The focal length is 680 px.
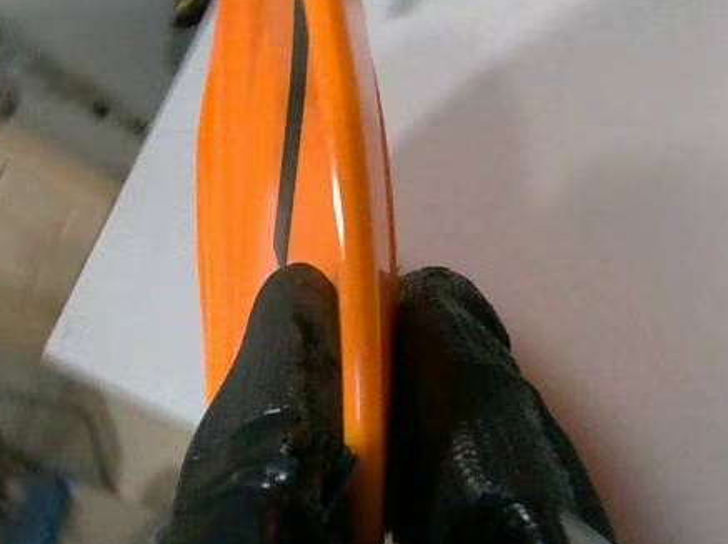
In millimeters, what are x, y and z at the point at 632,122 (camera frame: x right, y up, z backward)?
(72, 41, -188)

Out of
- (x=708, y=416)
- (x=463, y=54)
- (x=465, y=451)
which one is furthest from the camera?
(x=463, y=54)

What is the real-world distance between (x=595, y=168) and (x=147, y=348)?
9.93 inches

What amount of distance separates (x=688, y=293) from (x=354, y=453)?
117mm

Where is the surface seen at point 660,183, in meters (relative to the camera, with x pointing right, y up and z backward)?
(0.073, 0.022, -0.173)

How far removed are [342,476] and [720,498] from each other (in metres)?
0.103

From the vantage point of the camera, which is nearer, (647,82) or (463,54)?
(647,82)

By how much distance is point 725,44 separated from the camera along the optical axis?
17.7 cm

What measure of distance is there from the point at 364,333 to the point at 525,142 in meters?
0.161

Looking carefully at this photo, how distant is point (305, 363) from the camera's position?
2.71 inches

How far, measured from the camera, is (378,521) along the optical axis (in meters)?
0.068

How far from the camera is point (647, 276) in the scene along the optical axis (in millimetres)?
166

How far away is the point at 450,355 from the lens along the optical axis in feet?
0.233

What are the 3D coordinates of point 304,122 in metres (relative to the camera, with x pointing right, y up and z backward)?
(-0.011, 0.027, -0.122)

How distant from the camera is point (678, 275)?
160 millimetres

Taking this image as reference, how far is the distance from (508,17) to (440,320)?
0.202m

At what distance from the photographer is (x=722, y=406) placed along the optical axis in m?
0.144

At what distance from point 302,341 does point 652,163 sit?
5.40 inches

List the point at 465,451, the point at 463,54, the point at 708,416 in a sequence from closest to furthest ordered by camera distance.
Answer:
the point at 465,451, the point at 708,416, the point at 463,54

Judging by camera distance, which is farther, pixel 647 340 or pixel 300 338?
pixel 647 340

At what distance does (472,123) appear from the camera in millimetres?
236

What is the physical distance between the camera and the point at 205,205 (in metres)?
0.226

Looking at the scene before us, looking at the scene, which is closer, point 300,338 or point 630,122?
point 300,338
